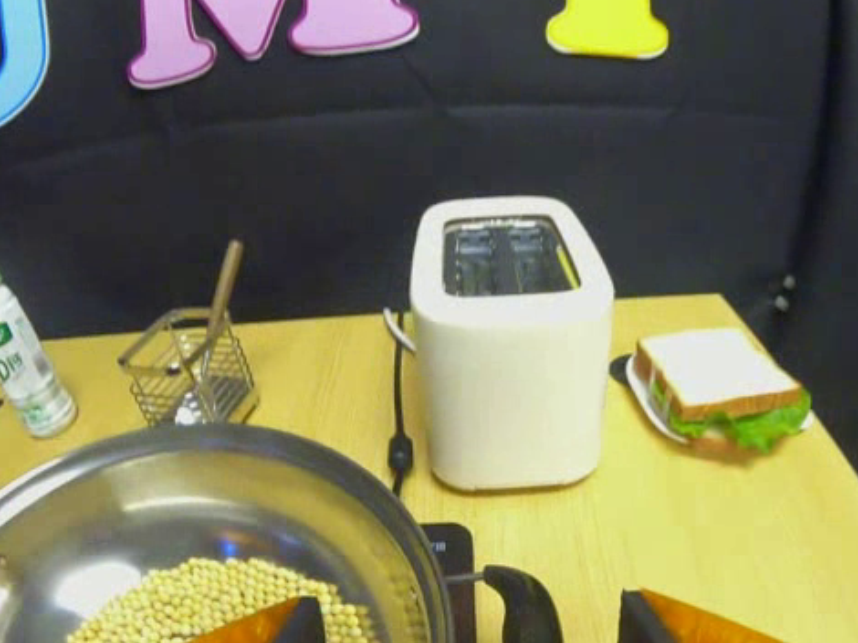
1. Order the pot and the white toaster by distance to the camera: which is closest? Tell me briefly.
Closer: the pot
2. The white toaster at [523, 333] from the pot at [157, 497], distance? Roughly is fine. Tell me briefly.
Best guess: 218 mm.
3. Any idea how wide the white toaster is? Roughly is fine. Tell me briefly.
110 mm, roughly.
